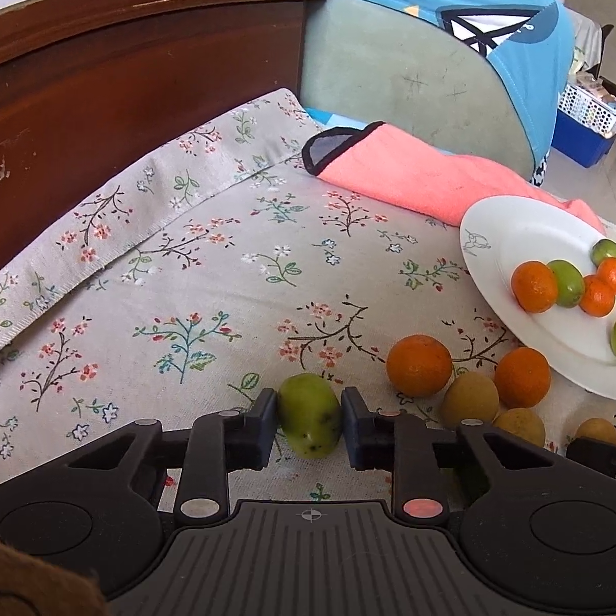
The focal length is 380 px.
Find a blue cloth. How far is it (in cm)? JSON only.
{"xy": [531, 80], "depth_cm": 30.6}
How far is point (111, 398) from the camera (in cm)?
16.4
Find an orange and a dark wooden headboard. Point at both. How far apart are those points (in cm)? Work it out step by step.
Orange: at (419, 365), depth: about 16.5 cm
Dark wooden headboard: at (57, 106), depth: about 17.7 cm
Difference across the image: about 26.0 cm
Depth difference = 17.7 - 16.5 = 1.2 cm
Total distance = sqrt(difference across the image^2 + depth difference^2) = sqrt(26.0^2 + 1.2^2) = 26.0 cm
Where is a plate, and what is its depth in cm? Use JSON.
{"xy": [506, 239], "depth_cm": 26.3}
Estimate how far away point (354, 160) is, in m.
0.28
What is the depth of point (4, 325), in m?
0.16
